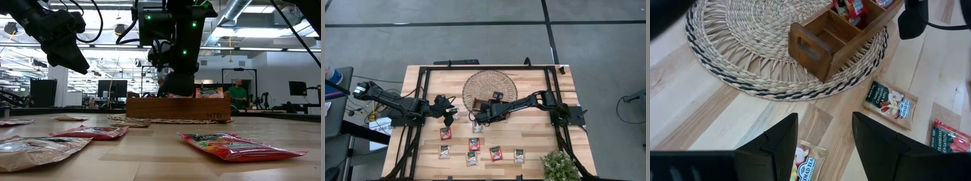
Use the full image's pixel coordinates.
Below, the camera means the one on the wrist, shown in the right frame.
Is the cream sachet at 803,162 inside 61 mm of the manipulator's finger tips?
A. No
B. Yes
A
